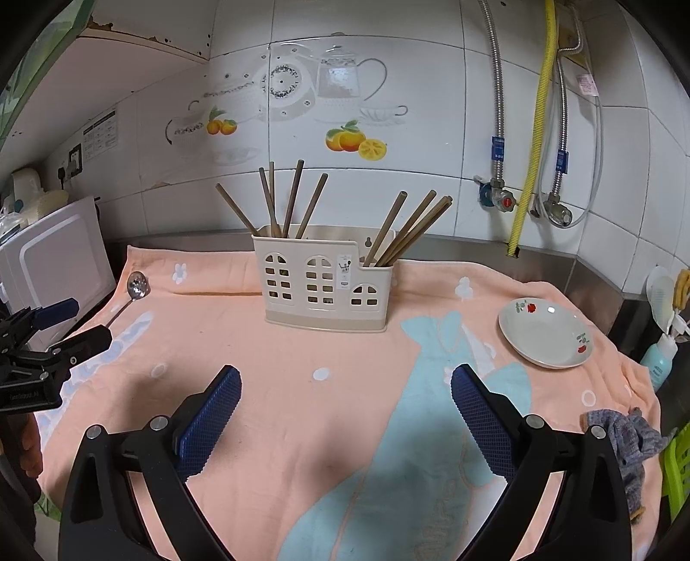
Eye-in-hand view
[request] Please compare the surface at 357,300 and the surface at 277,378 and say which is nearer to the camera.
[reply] The surface at 277,378.
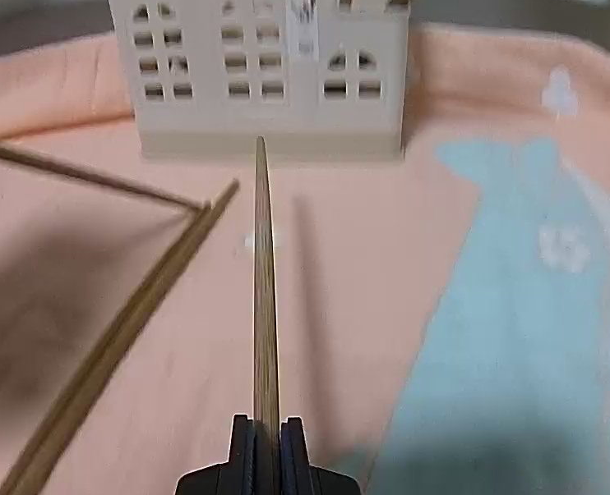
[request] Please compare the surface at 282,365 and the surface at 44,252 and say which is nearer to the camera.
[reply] The surface at 282,365.
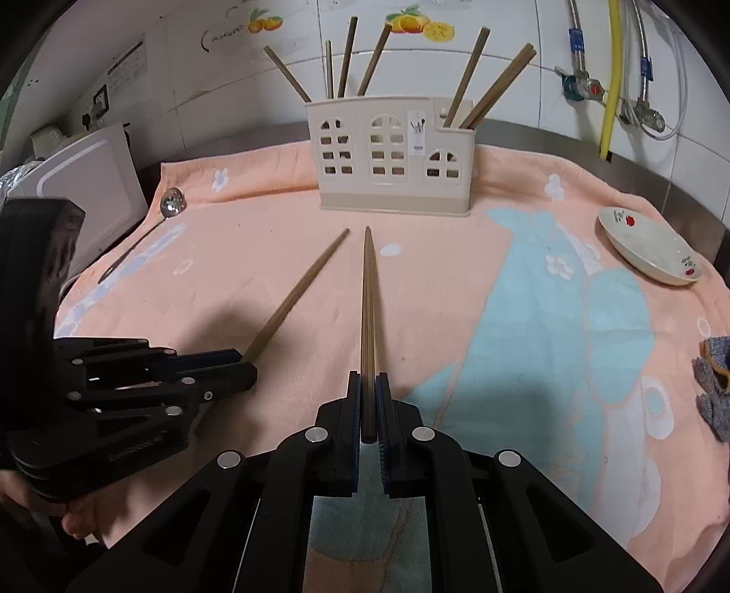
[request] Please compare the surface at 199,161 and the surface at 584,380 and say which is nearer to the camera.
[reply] The surface at 584,380.
